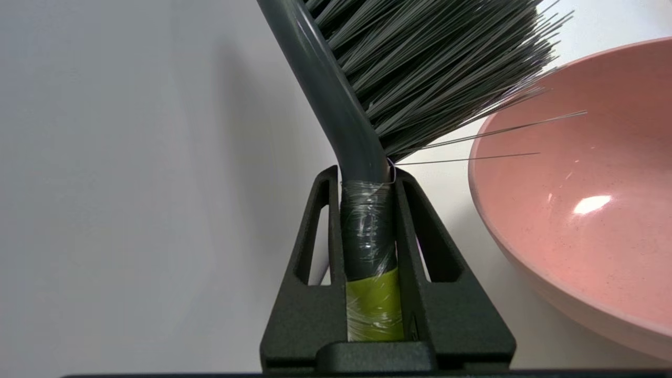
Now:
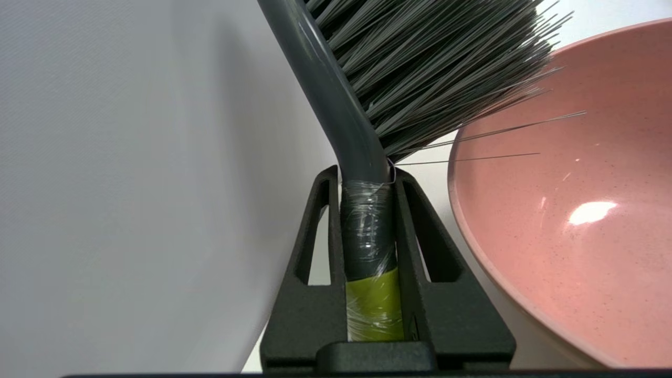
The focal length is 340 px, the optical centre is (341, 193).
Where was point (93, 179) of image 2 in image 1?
[177, 188]
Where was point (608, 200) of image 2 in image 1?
[607, 195]
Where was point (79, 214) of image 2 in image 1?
[167, 217]
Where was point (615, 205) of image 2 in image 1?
[613, 199]
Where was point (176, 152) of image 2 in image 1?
[235, 165]
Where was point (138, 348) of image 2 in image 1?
[208, 332]
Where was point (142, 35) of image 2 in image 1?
[211, 70]
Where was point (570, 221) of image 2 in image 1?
[574, 215]
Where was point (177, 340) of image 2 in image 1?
[236, 328]
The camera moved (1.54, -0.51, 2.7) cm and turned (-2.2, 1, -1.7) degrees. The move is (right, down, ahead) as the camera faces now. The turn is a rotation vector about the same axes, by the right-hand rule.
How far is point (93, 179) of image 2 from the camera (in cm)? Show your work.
Match in image 1: (177, 188)
Lens distortion: small
Without the rotation = (177, 188) rotated by (2.2, -1, 1.7) degrees = (170, 170)
Shift in x = 170 - 93 = 77 px
Pixels from centre = 170 - 341 = -171 px
Depth = (focal length * move right - pixels from centre * move ahead) / shift = (340 * 1.54 - (-171) * 2.7) / 77 = (523.6 - (-461.7)) / 77 = 985.3 / 77 = 12.8 cm
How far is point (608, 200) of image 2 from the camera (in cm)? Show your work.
Match in image 1: (607, 195)
Lens distortion: small
Without the rotation = (607, 195) rotated by (2.2, -1, 1.7) degrees = (598, 190)
Shift in x = 598 - 608 = -10 px
Pixels from centre = 598 - 341 = 257 px
Depth = (focal length * move right - pixels from centre * move ahead) / shift = (340 * 1.54 - 257 * 2.7) / (-10) = (523.6 - 693.9) / (-10) = -170.3 / (-10) = 17.0 cm
